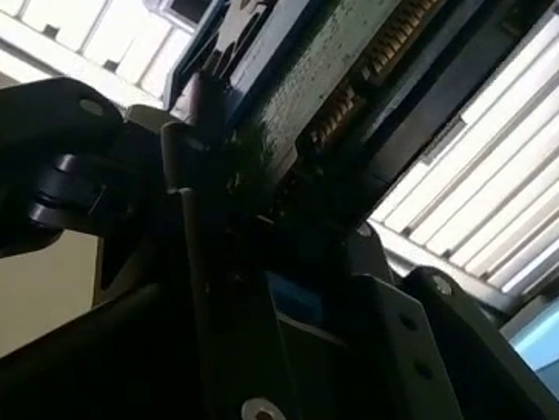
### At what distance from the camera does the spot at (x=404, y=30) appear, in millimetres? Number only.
102

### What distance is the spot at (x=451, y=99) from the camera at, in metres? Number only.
0.105

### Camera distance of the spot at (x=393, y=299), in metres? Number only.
0.102

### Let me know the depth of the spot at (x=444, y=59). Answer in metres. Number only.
0.101

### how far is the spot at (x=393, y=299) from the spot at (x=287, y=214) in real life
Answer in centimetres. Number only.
2.6

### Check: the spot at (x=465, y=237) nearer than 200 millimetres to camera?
No

